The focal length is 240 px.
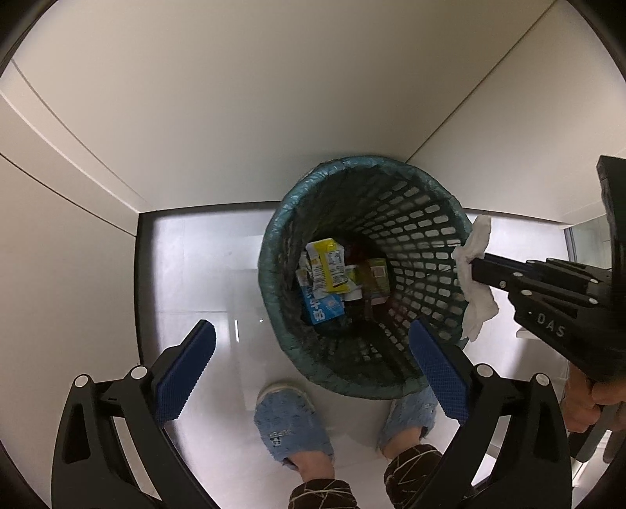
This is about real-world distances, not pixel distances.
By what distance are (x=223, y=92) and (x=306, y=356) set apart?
0.796ft

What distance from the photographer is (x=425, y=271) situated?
1.170 feet

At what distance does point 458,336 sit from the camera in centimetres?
24.7

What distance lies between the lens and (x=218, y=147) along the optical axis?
0.225 metres

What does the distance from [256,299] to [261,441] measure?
32.6 centimetres

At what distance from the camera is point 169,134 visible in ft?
0.605

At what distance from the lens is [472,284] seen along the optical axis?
6.20 inches

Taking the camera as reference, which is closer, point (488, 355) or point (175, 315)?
point (175, 315)

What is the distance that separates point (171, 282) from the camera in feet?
1.431

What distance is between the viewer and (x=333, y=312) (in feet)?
1.388

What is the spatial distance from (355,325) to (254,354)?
0.206 m

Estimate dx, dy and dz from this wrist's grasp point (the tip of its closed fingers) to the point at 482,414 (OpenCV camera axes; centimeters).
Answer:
(5.0, 1.0, -8.6)

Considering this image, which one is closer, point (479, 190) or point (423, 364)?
point (423, 364)

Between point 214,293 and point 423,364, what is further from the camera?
point 214,293

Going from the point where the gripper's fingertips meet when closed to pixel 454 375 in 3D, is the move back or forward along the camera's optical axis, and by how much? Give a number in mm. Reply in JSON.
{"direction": "back", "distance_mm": 66}

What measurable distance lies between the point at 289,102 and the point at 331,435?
595mm

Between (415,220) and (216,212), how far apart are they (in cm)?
37.9

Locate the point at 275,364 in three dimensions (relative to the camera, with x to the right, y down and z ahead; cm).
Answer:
(-7.0, 21.4, 44.5)

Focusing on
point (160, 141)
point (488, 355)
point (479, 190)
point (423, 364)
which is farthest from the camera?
point (488, 355)

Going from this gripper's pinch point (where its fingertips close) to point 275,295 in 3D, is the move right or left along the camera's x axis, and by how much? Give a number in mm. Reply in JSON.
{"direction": "left", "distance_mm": 32}

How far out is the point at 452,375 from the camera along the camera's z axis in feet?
0.217

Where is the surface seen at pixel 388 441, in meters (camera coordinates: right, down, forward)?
(0.175, 0.412, 0.401)

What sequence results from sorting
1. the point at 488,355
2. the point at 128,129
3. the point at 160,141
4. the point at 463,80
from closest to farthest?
1. the point at 463,80
2. the point at 128,129
3. the point at 160,141
4. the point at 488,355

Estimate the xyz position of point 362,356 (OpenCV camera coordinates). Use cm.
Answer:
(7.4, 14.2, 31.9)

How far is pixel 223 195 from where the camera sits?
1.134 ft

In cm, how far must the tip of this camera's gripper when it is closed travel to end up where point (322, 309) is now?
29.6

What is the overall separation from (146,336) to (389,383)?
1.540 feet
